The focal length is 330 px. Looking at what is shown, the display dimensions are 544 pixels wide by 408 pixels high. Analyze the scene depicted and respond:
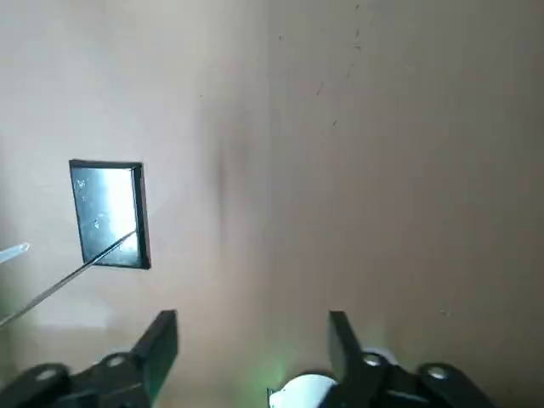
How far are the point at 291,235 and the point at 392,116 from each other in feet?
0.863

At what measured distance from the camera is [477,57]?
494 millimetres

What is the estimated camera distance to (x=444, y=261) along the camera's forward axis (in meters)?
0.590

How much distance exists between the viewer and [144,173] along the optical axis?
0.590 metres

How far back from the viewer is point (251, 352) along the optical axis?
26.80 inches

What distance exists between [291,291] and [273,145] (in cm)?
28.0

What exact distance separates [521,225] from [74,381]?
0.671 meters

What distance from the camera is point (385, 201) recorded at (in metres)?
0.568

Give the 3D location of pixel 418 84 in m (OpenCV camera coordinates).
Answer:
(0.228, -0.189, 0.512)

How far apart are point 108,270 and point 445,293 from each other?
0.652m

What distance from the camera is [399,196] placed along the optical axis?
56.4cm

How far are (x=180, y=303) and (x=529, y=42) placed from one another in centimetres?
73.5

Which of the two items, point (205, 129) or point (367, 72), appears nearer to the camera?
point (367, 72)

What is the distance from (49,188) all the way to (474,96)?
75.5 cm

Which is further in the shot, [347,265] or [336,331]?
[347,265]

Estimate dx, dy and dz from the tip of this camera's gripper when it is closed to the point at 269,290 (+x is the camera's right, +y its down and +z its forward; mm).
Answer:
(2, 109, 480)

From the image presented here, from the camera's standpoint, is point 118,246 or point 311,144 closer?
point 311,144

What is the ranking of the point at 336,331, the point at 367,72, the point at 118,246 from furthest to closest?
1. the point at 118,246
2. the point at 367,72
3. the point at 336,331

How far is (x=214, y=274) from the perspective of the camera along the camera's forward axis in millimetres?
636

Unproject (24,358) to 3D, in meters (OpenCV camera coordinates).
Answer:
(-0.559, 0.344, 0.735)

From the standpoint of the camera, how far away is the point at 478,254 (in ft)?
1.908

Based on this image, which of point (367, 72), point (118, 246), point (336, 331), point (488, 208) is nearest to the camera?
point (336, 331)

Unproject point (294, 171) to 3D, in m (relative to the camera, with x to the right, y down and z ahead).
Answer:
(0.037, -0.059, 0.567)

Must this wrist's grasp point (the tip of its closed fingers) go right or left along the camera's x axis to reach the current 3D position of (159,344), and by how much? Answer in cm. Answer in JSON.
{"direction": "left", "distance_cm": 3.3}

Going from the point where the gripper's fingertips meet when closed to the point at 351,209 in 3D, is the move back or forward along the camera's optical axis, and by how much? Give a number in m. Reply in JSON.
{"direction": "forward", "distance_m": 0.422}

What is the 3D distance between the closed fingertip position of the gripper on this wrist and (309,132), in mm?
434

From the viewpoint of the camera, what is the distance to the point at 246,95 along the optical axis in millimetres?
538
